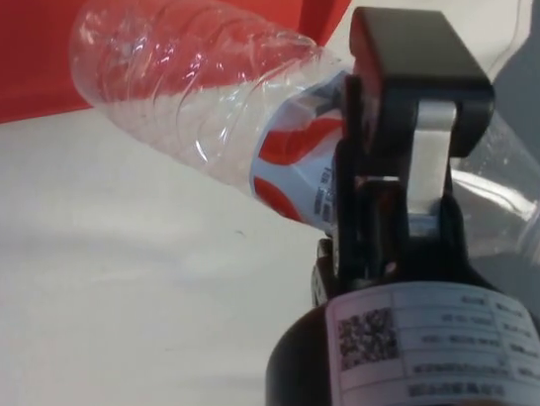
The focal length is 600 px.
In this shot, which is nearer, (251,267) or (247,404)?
(251,267)

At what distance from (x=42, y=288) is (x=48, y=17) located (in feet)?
0.750

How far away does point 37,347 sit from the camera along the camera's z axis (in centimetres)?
53.1

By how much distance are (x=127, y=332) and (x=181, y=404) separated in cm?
18.1

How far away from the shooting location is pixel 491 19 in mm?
561

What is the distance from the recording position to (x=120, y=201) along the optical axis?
1.559 feet

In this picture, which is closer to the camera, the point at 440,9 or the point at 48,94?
the point at 48,94

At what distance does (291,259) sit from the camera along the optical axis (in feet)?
2.121

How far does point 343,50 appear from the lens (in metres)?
0.491

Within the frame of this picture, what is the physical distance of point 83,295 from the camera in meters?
0.520

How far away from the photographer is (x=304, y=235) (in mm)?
629

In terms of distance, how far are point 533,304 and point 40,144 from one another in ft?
2.956

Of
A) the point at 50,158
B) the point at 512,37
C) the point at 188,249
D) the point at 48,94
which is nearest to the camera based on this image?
the point at 48,94

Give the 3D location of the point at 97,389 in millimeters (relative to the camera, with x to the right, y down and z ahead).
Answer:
(-175, 189, 616)

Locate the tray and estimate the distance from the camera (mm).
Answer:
[12,38], 354 mm

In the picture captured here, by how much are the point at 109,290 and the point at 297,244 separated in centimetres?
20.0

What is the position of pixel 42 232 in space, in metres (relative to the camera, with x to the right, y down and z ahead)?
(-0.170, 0.022, 0.455)

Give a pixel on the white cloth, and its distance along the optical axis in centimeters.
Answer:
[112, 285], 53.0 centimeters

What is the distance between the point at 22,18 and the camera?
35.1 centimetres

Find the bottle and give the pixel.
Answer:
[200,108]
